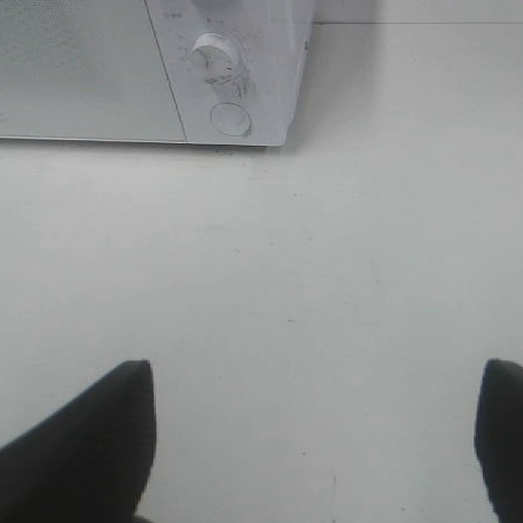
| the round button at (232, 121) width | 35 millimeters |
